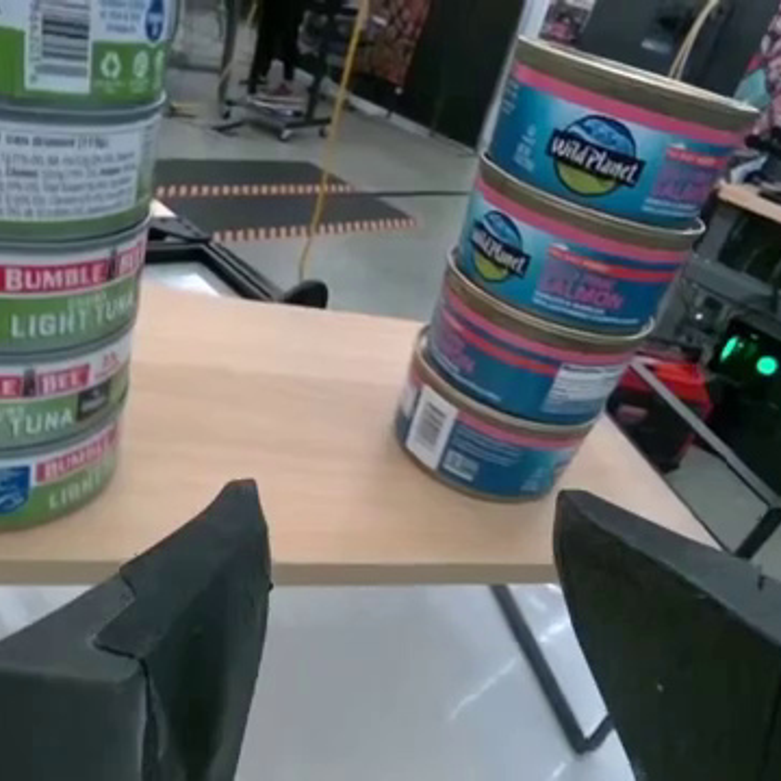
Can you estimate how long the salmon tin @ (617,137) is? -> About 7.4 centimetres, I think.
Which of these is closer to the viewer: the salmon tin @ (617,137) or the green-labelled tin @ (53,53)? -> The green-labelled tin is nearer.
